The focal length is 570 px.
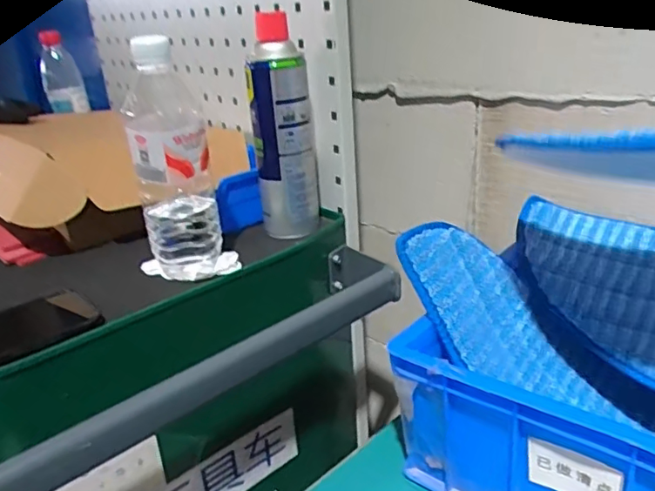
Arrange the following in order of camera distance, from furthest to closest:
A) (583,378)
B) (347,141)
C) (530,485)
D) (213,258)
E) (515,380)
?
(347,141)
(213,258)
(583,378)
(515,380)
(530,485)

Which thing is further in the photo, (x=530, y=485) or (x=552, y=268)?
(x=552, y=268)

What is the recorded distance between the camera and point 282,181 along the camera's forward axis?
0.613m

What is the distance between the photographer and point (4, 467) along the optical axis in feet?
1.274

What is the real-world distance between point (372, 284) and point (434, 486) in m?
0.213

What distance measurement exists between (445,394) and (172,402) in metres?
0.218

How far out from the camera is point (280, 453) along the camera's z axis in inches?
26.14

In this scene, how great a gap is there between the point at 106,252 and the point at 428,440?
424 millimetres

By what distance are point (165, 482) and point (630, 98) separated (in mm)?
570

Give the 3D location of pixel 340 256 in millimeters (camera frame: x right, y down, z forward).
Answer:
(15, 13, 665)

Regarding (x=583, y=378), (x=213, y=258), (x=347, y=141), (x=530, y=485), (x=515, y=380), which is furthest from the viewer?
(x=347, y=141)

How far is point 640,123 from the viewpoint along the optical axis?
508 mm

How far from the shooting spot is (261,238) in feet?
2.143

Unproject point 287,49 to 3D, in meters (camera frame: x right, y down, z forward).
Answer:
(-0.041, -0.201, 0.581)

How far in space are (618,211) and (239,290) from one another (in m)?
0.386

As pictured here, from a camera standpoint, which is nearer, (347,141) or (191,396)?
(191,396)

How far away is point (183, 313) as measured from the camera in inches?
20.93

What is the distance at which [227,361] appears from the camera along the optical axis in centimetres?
49.0

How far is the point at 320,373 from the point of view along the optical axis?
28.03 inches

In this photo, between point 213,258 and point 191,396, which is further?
point 213,258

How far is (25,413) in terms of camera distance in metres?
0.472

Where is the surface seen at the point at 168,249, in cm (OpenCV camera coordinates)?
(-15.4, 0.4, 55.0)

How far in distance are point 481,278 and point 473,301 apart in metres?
0.025
